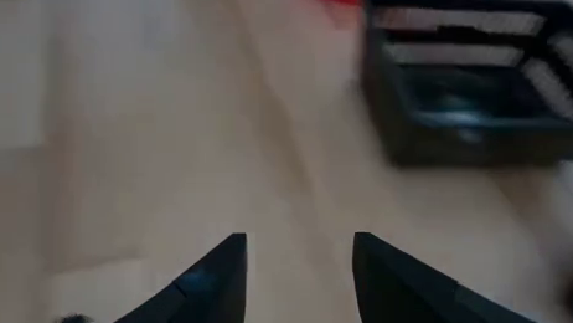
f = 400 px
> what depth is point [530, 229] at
About 0.233 metres
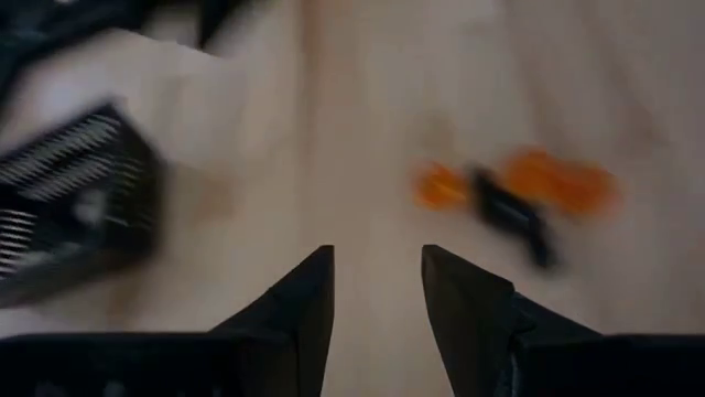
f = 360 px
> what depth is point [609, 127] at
About 0.171 metres
